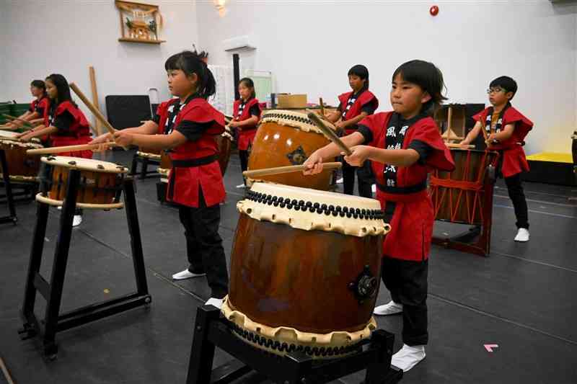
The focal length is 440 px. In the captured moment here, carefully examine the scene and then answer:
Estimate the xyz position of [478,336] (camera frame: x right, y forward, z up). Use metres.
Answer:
(0.80, 1.88, -0.61)

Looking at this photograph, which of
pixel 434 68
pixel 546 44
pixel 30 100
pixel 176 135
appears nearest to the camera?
pixel 434 68

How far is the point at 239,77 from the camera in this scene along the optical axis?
9.17 m

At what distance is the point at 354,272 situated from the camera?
109cm

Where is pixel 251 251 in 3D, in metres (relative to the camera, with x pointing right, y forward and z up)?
(-0.09, 1.11, -0.15)

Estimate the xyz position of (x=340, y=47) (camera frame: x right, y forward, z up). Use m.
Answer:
(0.85, 7.34, 2.39)

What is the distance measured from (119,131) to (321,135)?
4.42 ft

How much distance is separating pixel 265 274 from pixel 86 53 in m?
9.68

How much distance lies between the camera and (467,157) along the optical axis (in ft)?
9.54

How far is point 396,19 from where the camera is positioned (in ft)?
21.2

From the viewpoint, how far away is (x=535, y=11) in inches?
202

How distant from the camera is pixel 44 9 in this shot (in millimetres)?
8633

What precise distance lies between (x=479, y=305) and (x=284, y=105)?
5616 millimetres

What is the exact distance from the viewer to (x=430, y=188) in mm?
3086

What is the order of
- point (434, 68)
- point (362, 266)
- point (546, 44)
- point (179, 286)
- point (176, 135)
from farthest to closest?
point (546, 44) → point (179, 286) → point (176, 135) → point (434, 68) → point (362, 266)

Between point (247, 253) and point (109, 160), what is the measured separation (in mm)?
6960

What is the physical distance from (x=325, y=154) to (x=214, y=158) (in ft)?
2.65

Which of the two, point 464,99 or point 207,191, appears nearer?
point 207,191

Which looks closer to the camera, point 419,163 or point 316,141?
point 419,163

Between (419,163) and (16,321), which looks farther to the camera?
(16,321)

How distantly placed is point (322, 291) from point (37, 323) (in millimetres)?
1379

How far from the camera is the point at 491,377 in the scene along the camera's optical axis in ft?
5.23

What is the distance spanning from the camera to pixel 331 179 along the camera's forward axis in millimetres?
2941
